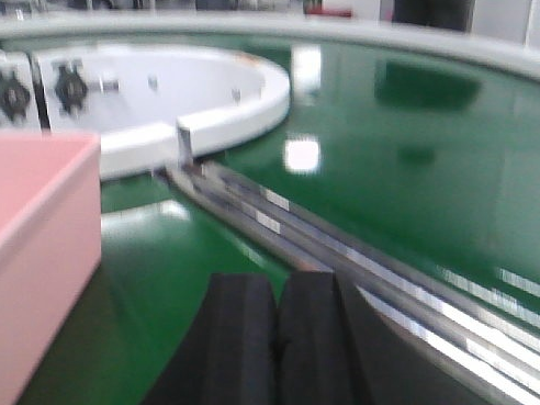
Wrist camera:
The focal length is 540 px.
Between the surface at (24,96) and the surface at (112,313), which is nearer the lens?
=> the surface at (112,313)
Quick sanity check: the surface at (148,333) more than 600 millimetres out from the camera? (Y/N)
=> N
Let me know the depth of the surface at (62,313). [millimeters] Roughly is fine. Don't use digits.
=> three hundred seventy-five millimetres
